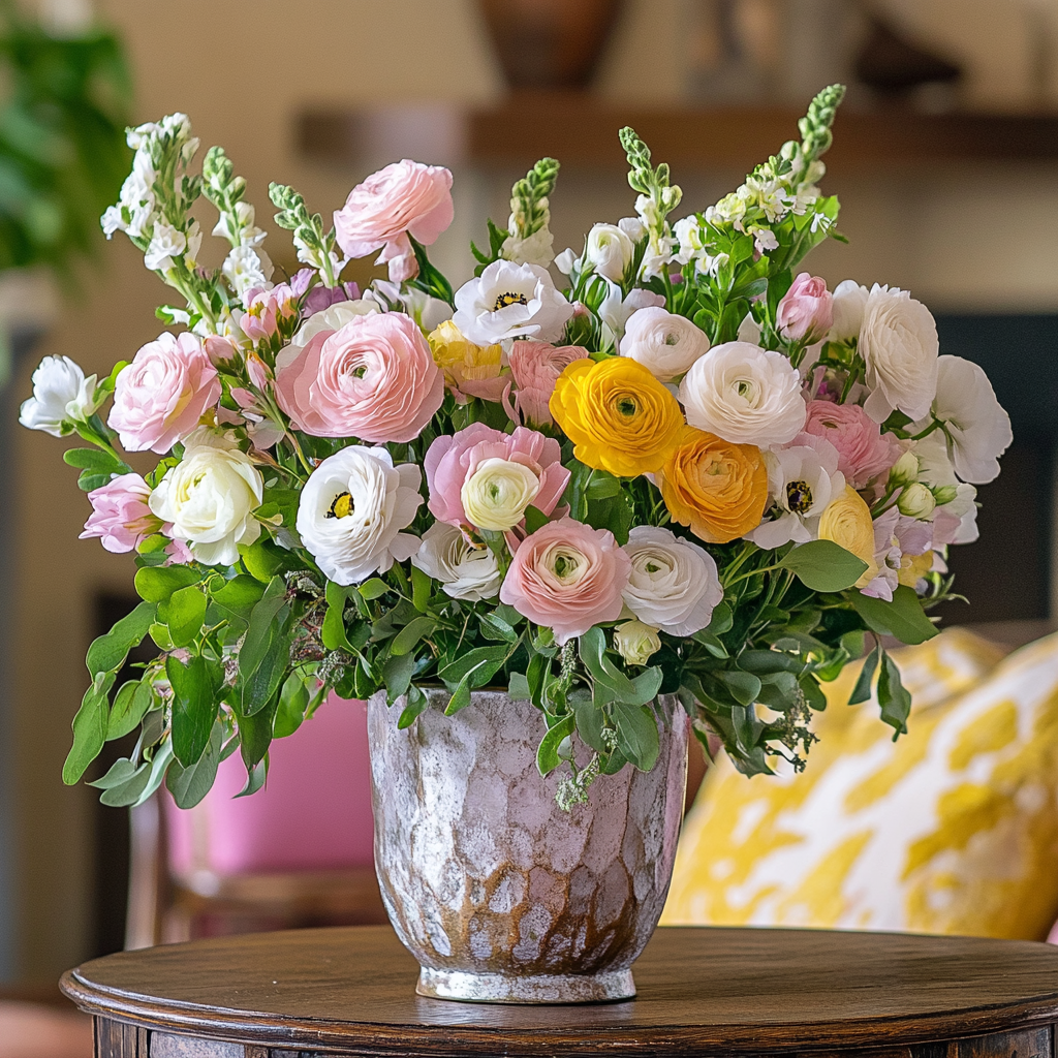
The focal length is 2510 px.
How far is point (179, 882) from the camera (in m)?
2.333
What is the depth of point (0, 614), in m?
3.031
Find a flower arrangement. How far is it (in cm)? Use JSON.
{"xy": [510, 471], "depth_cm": 113.2}
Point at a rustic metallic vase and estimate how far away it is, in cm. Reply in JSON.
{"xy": [517, 854], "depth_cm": 122.3}
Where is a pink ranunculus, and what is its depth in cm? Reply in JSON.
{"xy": [362, 380], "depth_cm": 114.0}
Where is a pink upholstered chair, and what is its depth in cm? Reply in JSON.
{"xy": [263, 843], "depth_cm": 229.4}
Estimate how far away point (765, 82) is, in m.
3.151
